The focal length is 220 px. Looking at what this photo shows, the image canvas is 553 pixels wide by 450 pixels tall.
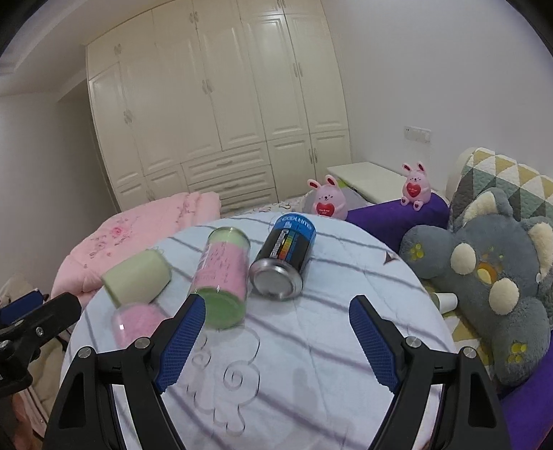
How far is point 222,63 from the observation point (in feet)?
4.85

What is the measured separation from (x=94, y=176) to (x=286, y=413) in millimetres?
3774

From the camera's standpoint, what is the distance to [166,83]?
146.4cm

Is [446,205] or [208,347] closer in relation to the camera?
[208,347]

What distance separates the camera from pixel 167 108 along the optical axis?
1.57 m

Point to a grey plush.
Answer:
[496,274]

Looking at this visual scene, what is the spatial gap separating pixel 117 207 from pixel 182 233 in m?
3.51

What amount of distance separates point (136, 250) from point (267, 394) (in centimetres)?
89.6

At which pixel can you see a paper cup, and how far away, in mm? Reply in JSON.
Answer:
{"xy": [448, 301], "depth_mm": 455}

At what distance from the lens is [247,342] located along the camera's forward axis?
0.671 feet

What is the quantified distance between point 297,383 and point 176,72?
6.997 ft

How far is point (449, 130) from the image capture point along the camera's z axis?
2.453 ft

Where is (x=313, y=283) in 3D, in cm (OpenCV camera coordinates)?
(4.6, 7.2, 26.8)

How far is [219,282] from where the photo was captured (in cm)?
21.4

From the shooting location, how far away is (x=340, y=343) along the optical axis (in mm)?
183

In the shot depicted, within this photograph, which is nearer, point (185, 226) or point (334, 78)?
point (185, 226)

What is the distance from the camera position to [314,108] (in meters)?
1.76

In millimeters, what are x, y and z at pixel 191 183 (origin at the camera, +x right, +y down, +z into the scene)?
(-770, -381, 1900)
